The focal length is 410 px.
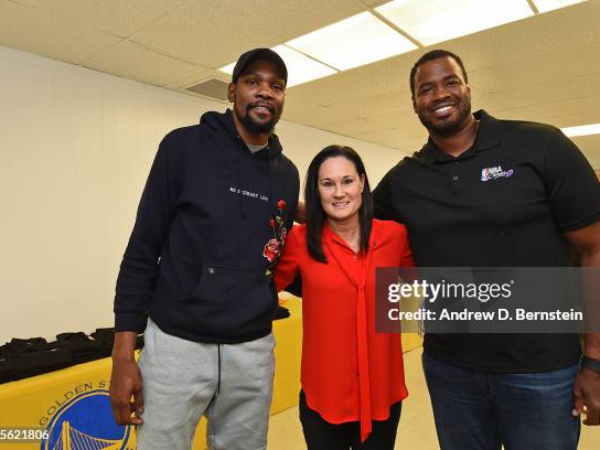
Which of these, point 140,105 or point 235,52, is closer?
point 235,52

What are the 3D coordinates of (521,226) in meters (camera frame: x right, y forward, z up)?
(0.66, 1.21, -0.01)

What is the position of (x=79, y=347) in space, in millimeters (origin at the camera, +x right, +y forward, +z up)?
(-1265, 2404, -708)

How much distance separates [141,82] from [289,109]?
60.7 inches

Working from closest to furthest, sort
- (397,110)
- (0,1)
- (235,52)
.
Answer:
(0,1)
(235,52)
(397,110)

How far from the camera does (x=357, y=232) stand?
147 cm

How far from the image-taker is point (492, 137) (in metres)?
1.28

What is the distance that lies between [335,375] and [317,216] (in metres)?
0.54

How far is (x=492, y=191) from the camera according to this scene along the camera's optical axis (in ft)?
4.03

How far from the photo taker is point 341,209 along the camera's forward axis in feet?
4.68

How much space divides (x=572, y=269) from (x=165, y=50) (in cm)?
286

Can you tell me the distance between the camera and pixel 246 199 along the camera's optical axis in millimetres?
1343

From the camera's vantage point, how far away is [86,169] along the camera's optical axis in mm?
3424

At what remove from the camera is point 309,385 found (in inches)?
53.8

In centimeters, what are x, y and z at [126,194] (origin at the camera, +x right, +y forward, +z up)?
(-154, 369, 27)

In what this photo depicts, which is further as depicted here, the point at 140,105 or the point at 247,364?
the point at 140,105

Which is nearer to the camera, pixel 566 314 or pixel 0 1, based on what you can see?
pixel 566 314

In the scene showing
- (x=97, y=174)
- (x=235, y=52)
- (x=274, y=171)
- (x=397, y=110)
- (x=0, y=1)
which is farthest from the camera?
(x=397, y=110)

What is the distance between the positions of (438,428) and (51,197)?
3.15 m

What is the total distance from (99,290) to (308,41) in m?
2.61

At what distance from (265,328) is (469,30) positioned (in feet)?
7.82

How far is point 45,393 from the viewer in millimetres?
2123

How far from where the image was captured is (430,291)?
1397mm
